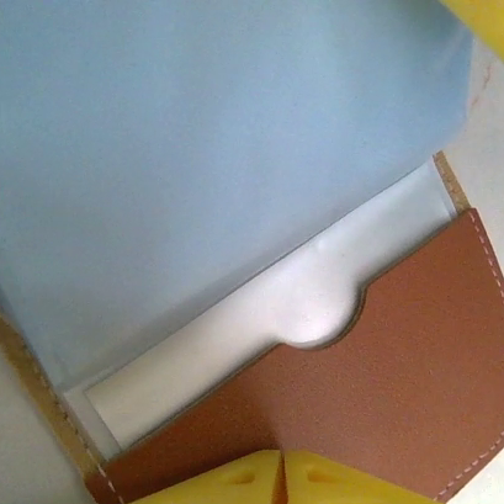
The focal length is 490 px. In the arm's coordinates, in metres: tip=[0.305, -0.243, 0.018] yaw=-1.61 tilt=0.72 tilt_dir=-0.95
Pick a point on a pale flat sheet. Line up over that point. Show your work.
Pale flat sheet: at (234, 357)
Going straight down, the gripper lands at: (267, 468)
Error right in the image ≈ -0.006 m
Error up in the image ≈ 0.023 m
Image right, in the arm's axes = (cos(yaw), sin(yaw)) = (cos(-1.61), sin(-1.61)) = (-0.039, -0.999)
Image up, in the arm's axes = (-sin(yaw), cos(yaw)) = (0.999, -0.039)
Move = error right · image right + error up · image up = -0.006 · (-0.039, -0.999) + 0.023 · (0.999, -0.039) = (0.023, 0.005) m
Goal = tip + move = (0.305, -0.243) + (0.023, 0.005) = (0.328, -0.238) m
Length of the move = √(0.023² + 0.005²) = 0.024 m
Already lined up (within 0.02 m)? 0.024 ≥ 0.02, so no
